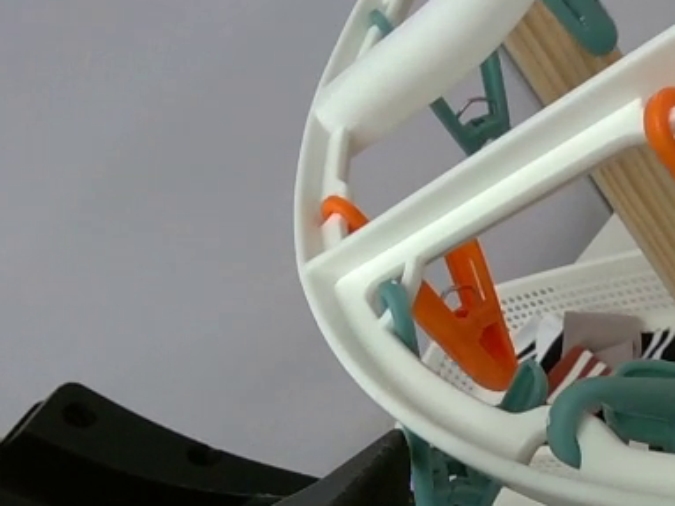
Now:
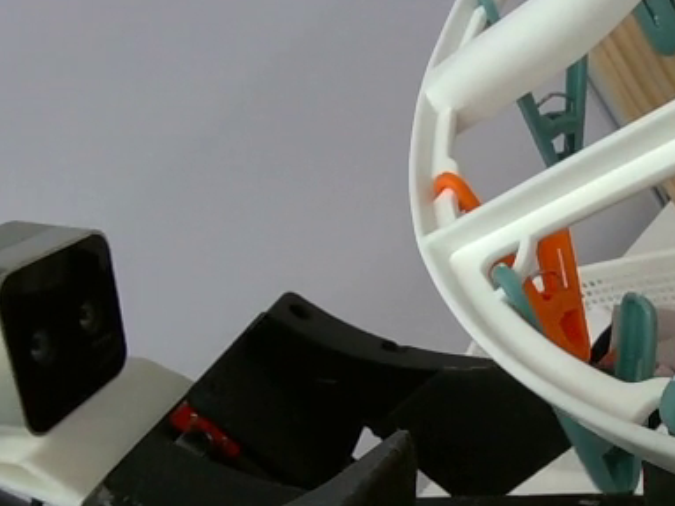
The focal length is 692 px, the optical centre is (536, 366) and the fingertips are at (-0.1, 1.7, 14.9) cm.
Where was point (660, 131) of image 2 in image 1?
[549, 134]
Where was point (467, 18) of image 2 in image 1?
[362, 37]
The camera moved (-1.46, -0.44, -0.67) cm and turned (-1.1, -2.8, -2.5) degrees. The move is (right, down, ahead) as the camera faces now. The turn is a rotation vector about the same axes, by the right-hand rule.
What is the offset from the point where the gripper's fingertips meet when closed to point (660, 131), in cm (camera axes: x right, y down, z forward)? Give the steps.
In image 1: (549, 134)
Lens distortion: small
Without the rotation = (549, 134) rotated by (1.1, 2.8, 2.5) degrees = (594, 120)
Shift in x = 594 - 660 = -66 px
Pixels from centre = 594 - 536 = 58 px
Depth = (focal length · move right - pixels from centre · move ahead) / shift = (692 · (-1.46) - 58 · (-0.67)) / (-66) = (-1010.32 - (-38.86)) / (-66) = -971.46 / (-66) = 14.7 cm
Right of the camera = (x - centre x) · depth / focal length = (660 - 536) · 14.7 / 692 = 2.6 cm
Down from the camera = (y - centre y) · depth / focal length = (131 - 366) · 14.7 / 692 = -5.0 cm
From the fingertips = (right, down, depth) - fingertips = (2.6, -5.0, 14.7) - (-0.1, 1.7, 14.9) = (2.7, -6.7, -0.2) cm
Between the fingers? no
